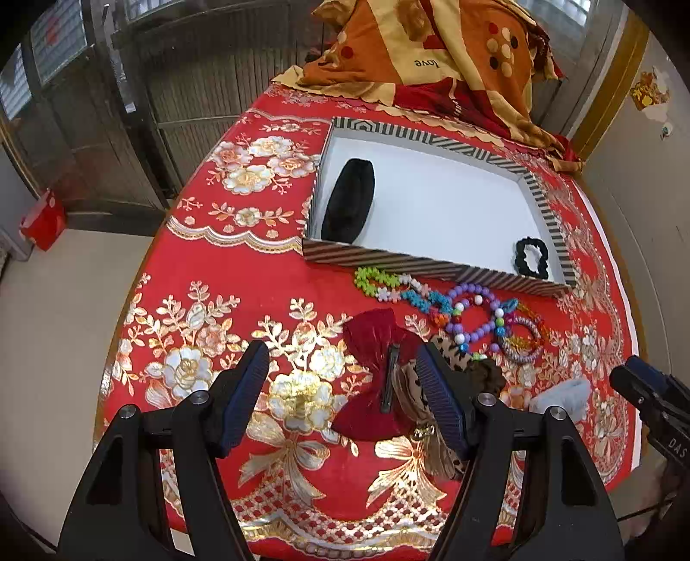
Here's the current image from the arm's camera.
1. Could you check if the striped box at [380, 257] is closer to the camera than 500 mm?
Yes.
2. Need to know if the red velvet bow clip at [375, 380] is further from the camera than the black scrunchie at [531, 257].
No.
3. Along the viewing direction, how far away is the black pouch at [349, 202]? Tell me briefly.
Along the camera's viewing axis, the black pouch at [349, 202] is 23.7 cm out.
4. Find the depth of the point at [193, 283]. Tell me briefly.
The point at [193, 283] has a depth from the camera of 23.3 cm.
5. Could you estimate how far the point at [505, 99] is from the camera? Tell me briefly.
Along the camera's viewing axis, the point at [505, 99] is 40.9 cm out.
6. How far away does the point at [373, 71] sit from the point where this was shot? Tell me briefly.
The point at [373, 71] is at a depth of 42.8 cm.
